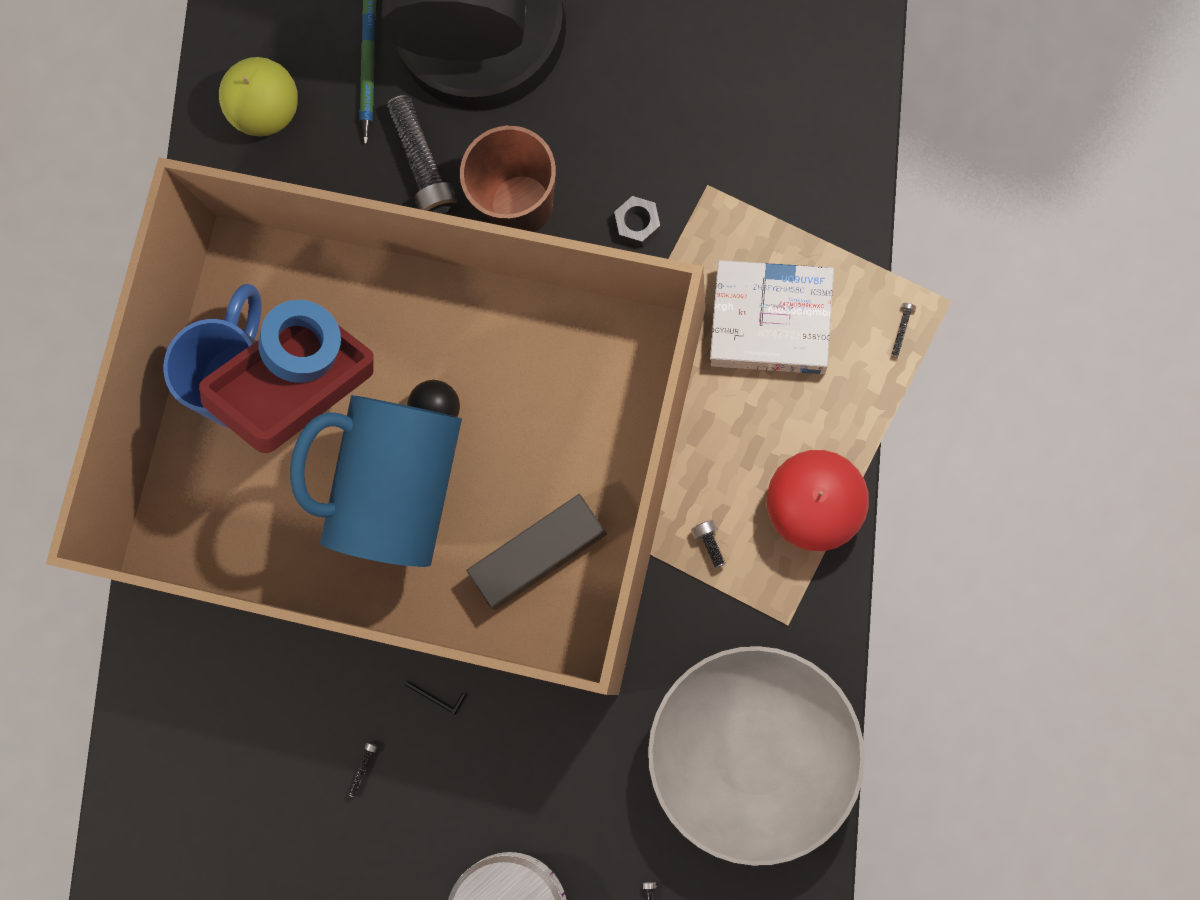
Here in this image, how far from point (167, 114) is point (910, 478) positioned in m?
1.001

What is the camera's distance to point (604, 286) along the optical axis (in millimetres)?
1174

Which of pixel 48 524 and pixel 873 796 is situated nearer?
pixel 873 796

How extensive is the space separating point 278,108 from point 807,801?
2.155 feet

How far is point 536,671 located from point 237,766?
0.911 ft

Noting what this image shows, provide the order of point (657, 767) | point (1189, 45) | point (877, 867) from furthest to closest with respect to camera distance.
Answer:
1. point (1189, 45)
2. point (877, 867)
3. point (657, 767)

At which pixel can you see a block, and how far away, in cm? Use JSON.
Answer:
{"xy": [536, 552], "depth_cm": 114.7}

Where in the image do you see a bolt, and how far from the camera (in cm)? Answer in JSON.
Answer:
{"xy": [421, 159], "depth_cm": 121.0}

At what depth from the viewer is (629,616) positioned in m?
1.093

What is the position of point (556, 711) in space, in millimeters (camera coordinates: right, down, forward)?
(-32, 194, 1160)

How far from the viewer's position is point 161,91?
75.83 inches

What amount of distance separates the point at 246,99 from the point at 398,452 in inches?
12.69

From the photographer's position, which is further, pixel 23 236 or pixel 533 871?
pixel 23 236

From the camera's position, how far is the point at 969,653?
1.744m

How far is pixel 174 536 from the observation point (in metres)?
1.199

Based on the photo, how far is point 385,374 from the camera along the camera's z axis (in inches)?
47.46

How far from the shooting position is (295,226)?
1210mm

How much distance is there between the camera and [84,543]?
112.3 cm

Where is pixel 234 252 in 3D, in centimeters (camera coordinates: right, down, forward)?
(-28.8, -15.6, 123.1)
